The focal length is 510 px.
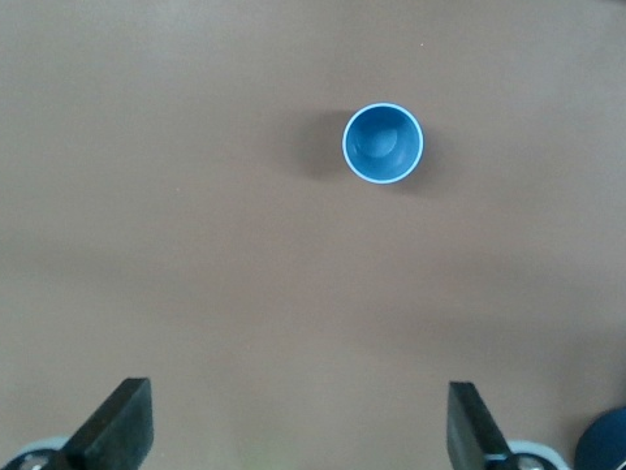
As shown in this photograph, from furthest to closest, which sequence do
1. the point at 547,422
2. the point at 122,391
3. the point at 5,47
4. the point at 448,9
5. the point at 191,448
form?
1. the point at 191,448
2. the point at 547,422
3. the point at 5,47
4. the point at 448,9
5. the point at 122,391

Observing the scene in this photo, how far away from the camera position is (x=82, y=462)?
0.118 metres

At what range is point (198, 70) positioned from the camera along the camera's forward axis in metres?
0.585

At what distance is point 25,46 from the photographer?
59.2 cm

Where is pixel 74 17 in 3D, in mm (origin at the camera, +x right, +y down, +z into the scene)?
(-275, -251, 580)

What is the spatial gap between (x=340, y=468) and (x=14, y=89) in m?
0.645

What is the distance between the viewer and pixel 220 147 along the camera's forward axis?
0.607 meters

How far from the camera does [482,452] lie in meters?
0.115

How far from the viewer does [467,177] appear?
59.5cm

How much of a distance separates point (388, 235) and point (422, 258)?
2.06 inches

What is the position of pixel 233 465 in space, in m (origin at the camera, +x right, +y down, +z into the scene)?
(-0.110, 0.322, 0.724)

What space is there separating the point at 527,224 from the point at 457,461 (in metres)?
0.524

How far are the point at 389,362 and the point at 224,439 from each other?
255 millimetres

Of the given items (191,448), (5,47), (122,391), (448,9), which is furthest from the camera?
(191,448)

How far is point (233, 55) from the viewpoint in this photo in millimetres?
578

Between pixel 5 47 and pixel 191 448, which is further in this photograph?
pixel 191 448

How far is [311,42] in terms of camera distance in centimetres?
56.7

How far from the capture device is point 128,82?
595 mm

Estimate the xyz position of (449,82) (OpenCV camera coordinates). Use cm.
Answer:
(15.9, -17.7, 56.8)

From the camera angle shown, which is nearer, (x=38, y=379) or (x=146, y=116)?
(x=146, y=116)

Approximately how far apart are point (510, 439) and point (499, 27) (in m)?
0.534

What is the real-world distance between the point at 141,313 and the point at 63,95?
28.6 centimetres

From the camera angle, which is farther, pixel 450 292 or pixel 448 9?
pixel 450 292
